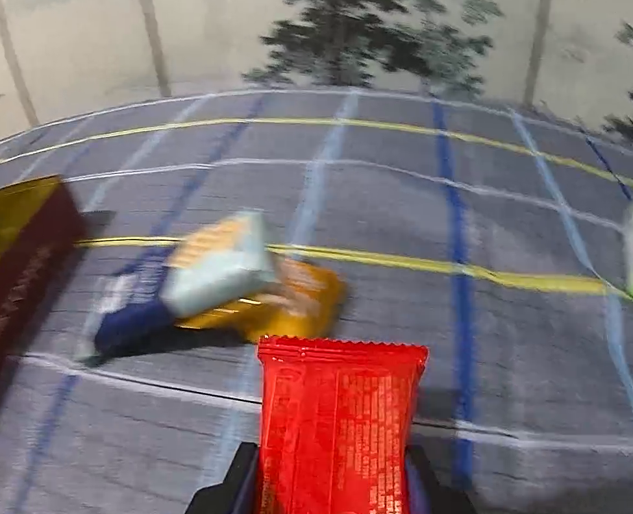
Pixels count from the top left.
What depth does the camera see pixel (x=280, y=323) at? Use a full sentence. From the look of it, pixel (x=280, y=323) is 18.5 centimeters from the camera.
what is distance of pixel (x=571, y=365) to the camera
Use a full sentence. In camera coordinates, pixel (x=571, y=365) has a depth of 17.7 centimeters.
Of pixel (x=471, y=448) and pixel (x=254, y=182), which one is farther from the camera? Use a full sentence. Comparing pixel (x=471, y=448) and pixel (x=254, y=182), the more distant object is pixel (x=254, y=182).
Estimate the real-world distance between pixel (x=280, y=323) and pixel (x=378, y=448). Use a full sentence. Measured point to point, pixel (x=280, y=323) and pixel (x=378, y=448) are 9.2 centimeters apart.
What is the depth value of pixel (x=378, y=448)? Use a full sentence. Measured from the camera, pixel (x=378, y=448) is 10.4 centimeters away.
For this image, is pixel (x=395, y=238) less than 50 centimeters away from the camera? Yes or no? yes
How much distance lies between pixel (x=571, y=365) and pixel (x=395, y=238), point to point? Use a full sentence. A straight line from pixel (x=571, y=365) to pixel (x=395, y=238) would be 13.4 centimeters long.
